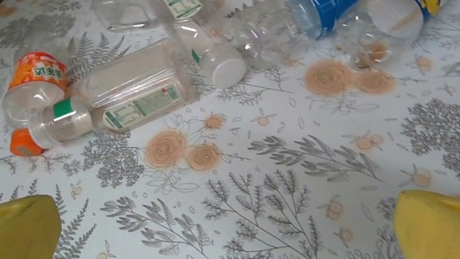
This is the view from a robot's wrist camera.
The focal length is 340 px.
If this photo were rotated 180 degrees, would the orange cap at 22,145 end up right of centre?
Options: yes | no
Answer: yes
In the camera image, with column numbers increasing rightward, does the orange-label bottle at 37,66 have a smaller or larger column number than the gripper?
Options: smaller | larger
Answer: smaller
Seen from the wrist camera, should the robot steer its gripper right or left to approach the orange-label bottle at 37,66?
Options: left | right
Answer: left
